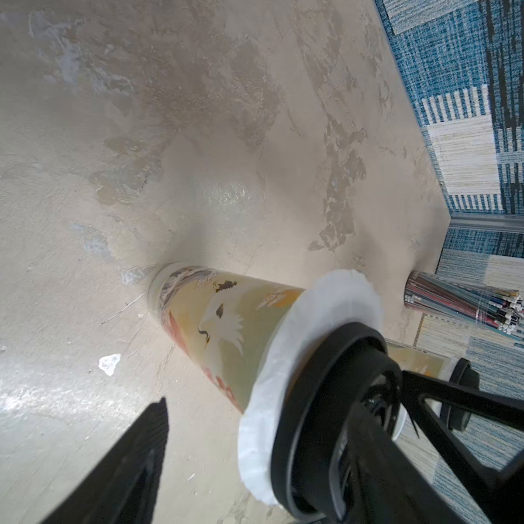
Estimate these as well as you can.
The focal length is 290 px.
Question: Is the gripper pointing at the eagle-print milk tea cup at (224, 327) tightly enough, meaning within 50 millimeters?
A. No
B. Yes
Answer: B

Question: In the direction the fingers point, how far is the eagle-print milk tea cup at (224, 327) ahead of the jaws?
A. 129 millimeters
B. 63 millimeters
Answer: B

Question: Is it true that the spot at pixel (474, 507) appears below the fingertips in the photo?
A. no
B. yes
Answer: B

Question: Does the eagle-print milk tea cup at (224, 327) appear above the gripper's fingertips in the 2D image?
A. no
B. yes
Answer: B

